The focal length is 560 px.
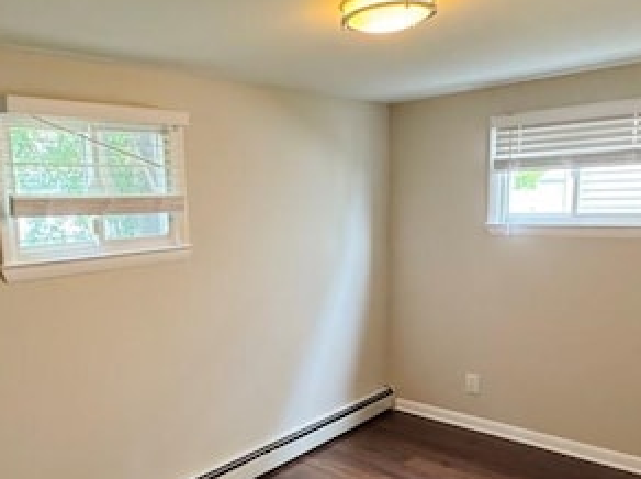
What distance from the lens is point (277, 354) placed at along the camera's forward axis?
128 inches

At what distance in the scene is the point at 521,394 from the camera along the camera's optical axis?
11.9ft

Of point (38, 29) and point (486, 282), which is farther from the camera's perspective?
point (486, 282)

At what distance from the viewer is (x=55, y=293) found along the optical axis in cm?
215

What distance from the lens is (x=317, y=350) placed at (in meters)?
3.56

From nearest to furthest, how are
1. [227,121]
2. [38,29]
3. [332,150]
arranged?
[38,29] → [227,121] → [332,150]

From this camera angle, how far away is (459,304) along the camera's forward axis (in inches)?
152

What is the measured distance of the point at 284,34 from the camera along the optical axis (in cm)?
220

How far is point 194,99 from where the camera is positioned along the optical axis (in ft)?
8.98

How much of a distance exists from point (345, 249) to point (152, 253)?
5.14 feet

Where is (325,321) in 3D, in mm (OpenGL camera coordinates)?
(6, -545, -3625)

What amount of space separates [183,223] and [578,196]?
2220 millimetres

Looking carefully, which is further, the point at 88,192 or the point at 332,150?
the point at 332,150

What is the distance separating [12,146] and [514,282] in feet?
9.52

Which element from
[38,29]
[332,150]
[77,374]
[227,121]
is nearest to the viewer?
[38,29]

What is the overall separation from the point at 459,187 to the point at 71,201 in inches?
99.3

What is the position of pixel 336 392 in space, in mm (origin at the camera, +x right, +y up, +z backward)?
(82, -1035, -3732)

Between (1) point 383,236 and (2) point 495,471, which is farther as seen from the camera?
(1) point 383,236

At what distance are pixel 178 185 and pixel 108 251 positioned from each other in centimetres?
48

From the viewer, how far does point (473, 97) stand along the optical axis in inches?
147

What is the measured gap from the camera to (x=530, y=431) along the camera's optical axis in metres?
3.61

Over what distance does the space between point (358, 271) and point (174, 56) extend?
2.01 metres

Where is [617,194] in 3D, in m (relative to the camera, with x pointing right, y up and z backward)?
(1.53, 0.21, -3.32)
